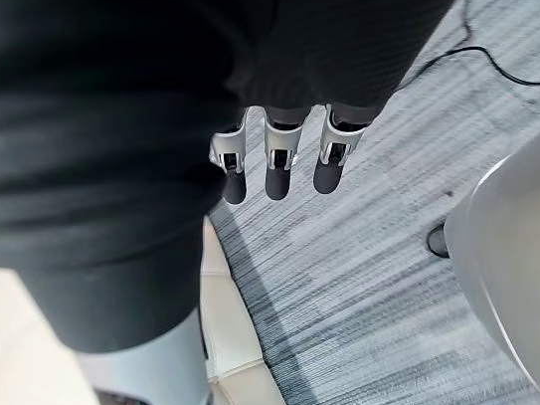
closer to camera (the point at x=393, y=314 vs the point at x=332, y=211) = point at x=393, y=314
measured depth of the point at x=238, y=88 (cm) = 6.7
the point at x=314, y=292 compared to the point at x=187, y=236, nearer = point at x=187, y=236
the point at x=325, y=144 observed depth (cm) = 14.9
